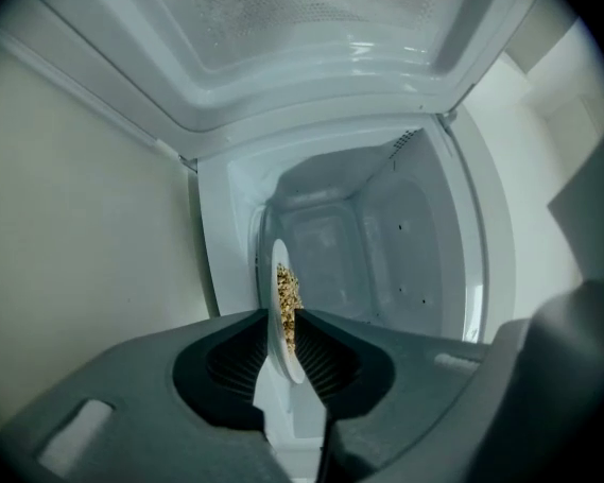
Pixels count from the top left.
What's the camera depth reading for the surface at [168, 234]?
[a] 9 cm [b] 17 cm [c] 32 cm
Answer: a
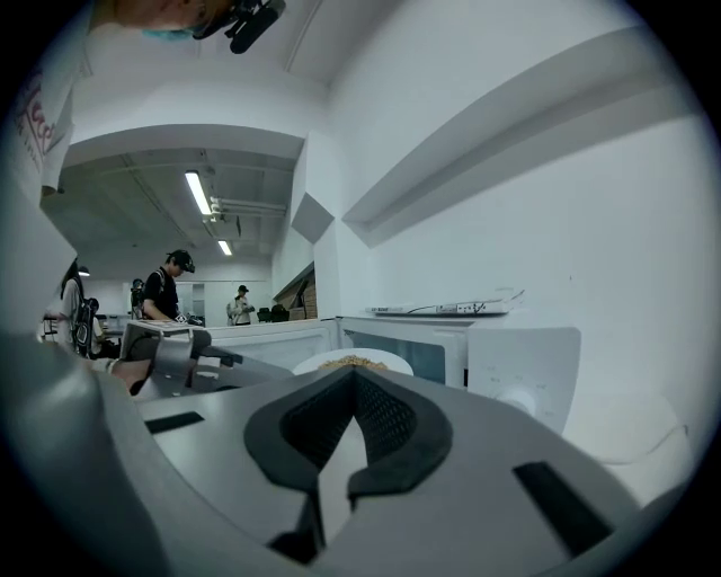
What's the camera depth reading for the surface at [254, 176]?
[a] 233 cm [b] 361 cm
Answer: a
